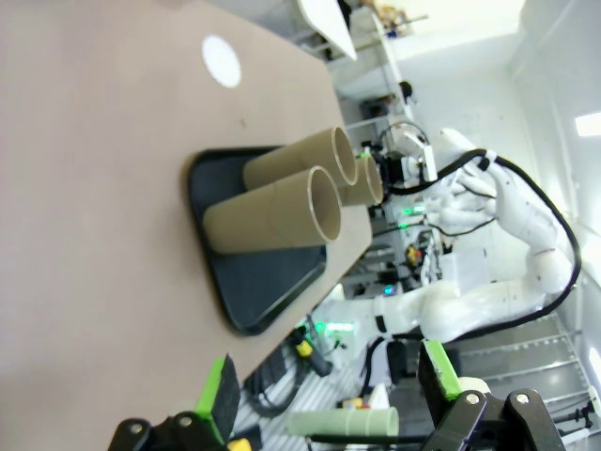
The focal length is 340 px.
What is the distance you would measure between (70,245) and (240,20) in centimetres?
54.6

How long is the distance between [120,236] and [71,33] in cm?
23.4

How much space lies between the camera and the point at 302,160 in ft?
1.500

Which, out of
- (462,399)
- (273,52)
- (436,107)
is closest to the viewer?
(462,399)

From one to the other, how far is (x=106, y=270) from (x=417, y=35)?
4.082 metres

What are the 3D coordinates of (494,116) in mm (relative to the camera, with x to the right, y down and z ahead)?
(2883, -1700, 4340)

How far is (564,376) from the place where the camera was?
118.87 inches

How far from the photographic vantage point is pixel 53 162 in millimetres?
252

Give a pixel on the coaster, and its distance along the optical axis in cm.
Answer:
[223,61], 51.5 cm

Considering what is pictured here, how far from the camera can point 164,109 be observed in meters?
0.390

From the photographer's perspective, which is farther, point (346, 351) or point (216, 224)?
point (346, 351)

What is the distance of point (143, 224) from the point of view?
1.119ft

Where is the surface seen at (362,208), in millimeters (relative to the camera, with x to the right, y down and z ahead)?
(187, -67, 1036)

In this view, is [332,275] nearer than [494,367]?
Yes

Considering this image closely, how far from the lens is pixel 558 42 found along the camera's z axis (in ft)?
8.573

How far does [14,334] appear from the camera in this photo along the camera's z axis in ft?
0.640

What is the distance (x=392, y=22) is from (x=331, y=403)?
4.262m

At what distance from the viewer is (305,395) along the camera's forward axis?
2.733ft
